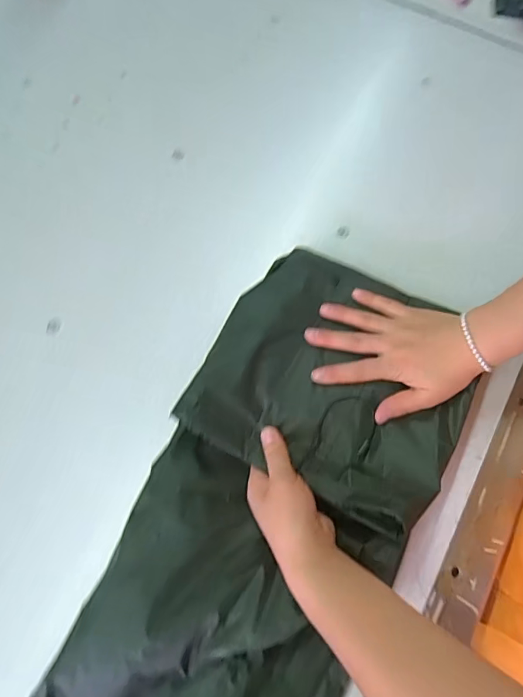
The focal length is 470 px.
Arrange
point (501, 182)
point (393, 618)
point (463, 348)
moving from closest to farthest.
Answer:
point (393, 618) → point (463, 348) → point (501, 182)

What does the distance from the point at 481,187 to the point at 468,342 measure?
0.778 ft

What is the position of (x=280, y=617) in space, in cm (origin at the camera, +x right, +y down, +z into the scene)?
(2.1, 21.3, 37.9)

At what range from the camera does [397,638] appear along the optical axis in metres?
0.300

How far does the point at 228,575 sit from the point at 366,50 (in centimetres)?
63.5

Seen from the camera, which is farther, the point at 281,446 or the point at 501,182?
the point at 501,182

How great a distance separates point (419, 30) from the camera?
0.585 metres

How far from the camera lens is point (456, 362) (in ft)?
1.301

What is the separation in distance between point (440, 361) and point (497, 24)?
19.56 inches

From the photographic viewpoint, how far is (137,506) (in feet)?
1.374

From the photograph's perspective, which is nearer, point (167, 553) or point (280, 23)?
point (167, 553)

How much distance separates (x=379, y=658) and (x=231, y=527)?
0.162m

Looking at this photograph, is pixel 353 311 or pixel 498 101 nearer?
pixel 353 311

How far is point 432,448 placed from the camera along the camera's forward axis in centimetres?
40.3

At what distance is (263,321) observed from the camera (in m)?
0.441

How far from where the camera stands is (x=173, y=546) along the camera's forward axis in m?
0.400

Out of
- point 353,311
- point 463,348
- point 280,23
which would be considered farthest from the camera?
point 280,23

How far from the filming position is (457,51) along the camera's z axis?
1.859 ft

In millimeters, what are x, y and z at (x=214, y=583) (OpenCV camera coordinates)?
(-31, 187, 390)

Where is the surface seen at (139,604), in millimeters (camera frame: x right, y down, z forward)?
(-86, 196, 383)

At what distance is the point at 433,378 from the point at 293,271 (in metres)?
0.173

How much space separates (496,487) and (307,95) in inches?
21.23

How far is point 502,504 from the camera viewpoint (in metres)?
0.423
